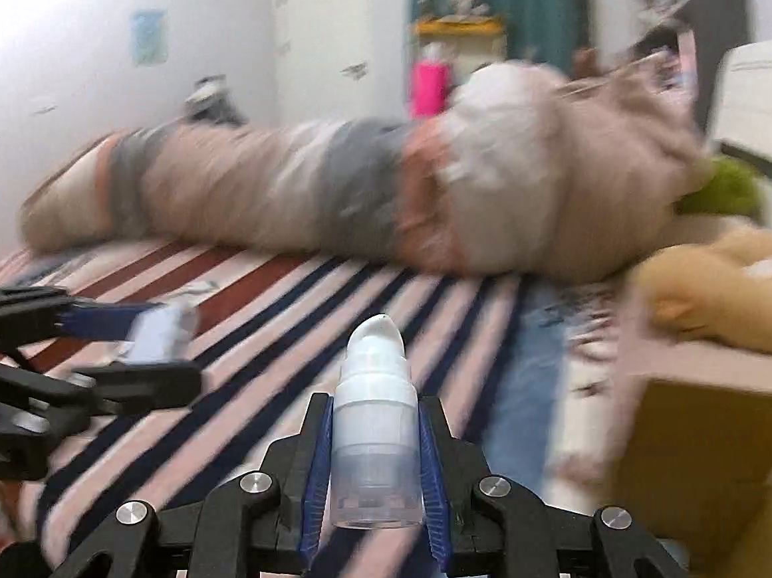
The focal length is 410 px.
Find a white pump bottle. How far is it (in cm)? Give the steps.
Location: (376, 429)
Edge pixels: (332, 423), (420, 420)
Span in the image = sqrt((420 - 332)^2 + (423 - 420)^2) = 88 px
Actual span ≈ 2.4 cm
Depth = focal length * actual span / span in the image = 410 * 2.4 / 88 = 11.2 cm
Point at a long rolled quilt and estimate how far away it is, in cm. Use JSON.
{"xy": [303, 183], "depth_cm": 68.7}
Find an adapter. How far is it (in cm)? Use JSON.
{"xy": [160, 339], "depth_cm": 16.3}
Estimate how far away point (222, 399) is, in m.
0.433
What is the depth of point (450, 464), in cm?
8.7
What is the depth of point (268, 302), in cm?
63.2
